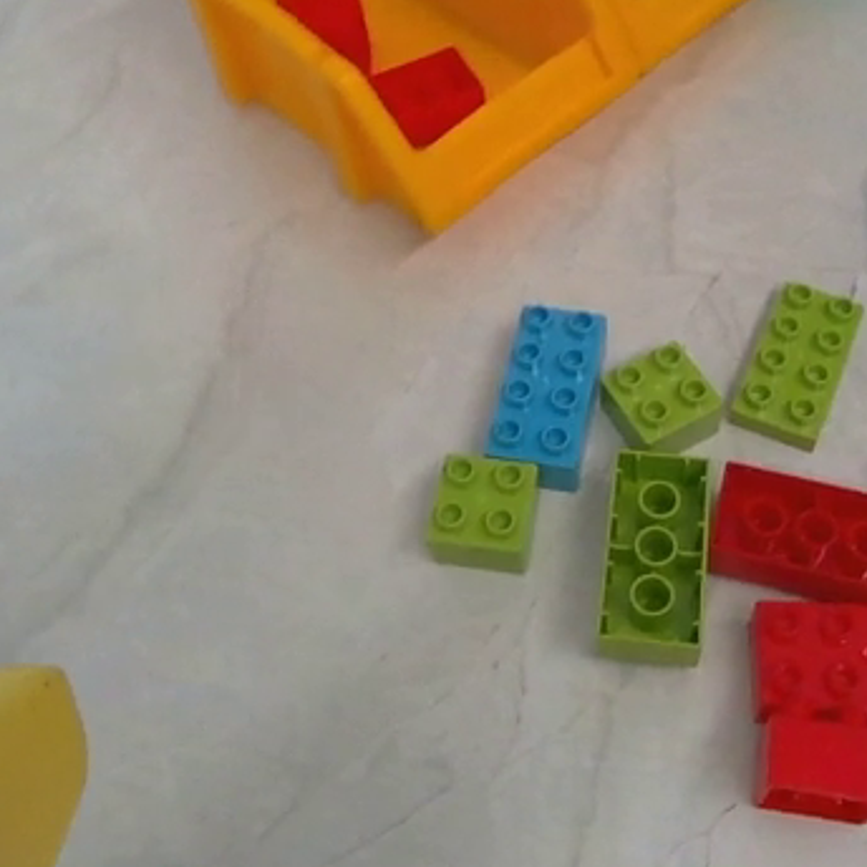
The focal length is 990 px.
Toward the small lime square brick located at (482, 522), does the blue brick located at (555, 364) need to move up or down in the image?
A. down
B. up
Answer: A.
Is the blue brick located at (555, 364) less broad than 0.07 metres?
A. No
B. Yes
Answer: B.
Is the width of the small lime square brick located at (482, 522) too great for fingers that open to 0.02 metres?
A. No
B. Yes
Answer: B.
